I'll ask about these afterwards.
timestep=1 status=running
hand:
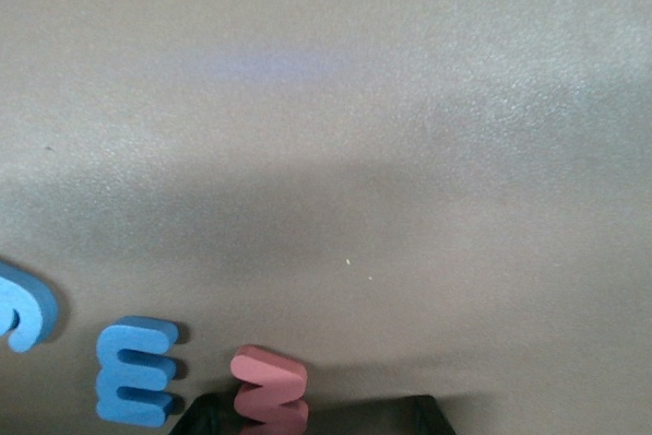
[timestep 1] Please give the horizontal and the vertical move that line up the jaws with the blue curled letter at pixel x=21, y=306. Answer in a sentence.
To line the gripper up with the blue curled letter at pixel x=21, y=306, it should move 9.4 cm to the left and 4.5 cm up.
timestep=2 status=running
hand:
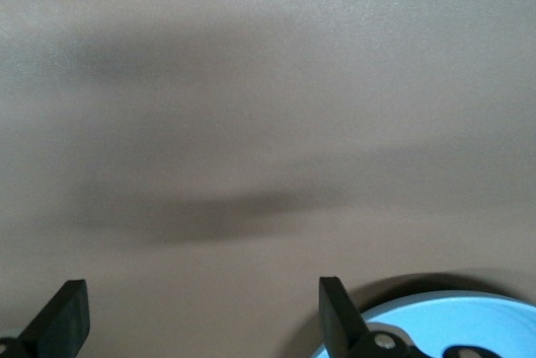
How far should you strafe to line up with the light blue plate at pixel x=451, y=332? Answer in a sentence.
For the fingers to line up with the light blue plate at pixel x=451, y=332, the hand should shift 14.9 cm to the right.
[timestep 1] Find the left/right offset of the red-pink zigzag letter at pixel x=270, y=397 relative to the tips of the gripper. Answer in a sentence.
Compared with the fingertips, the red-pink zigzag letter at pixel x=270, y=397 sits off to the side by 1.4 cm to the left.
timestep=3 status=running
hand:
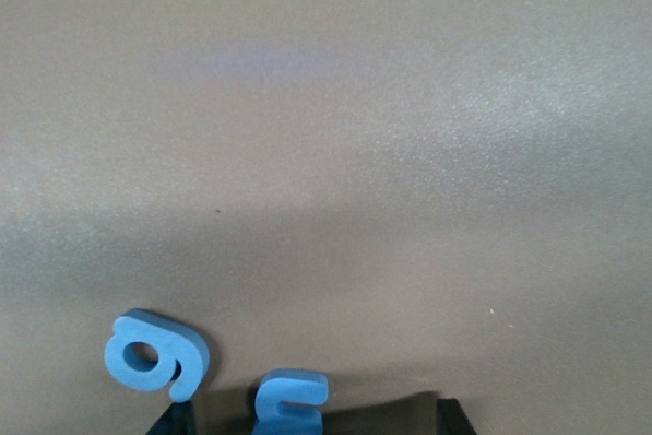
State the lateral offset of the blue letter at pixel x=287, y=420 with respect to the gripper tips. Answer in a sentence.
With respect to the gripper tips, the lateral displacement of the blue letter at pixel x=287, y=420 is 0.9 cm to the left.
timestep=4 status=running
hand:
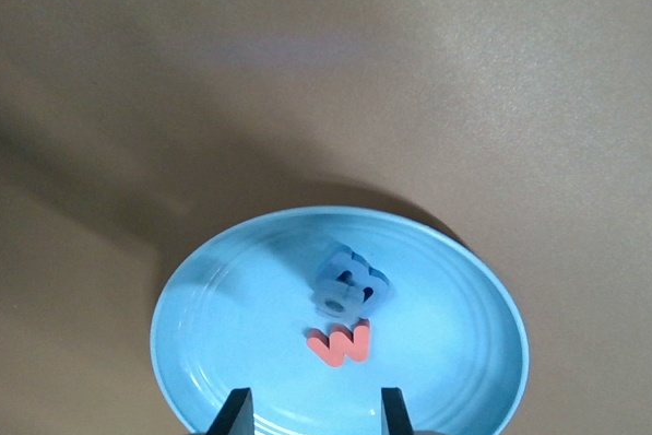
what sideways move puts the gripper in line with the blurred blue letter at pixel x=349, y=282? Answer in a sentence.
The left/right displacement of the blurred blue letter at pixel x=349, y=282 relative to the tool tip is 1.4 cm to the right.
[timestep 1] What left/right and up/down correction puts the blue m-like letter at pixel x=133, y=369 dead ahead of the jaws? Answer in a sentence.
You point straight at the blue m-like letter at pixel x=133, y=369 after moving 5.9 cm to the left and 2.4 cm up.
